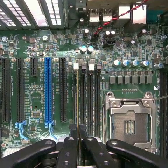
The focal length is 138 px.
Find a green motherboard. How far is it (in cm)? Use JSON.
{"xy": [35, 105], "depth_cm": 20.1}
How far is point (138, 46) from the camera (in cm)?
19.9
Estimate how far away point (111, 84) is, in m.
0.20
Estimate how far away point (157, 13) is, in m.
0.19
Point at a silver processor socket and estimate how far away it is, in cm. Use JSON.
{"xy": [129, 121], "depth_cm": 19.8}
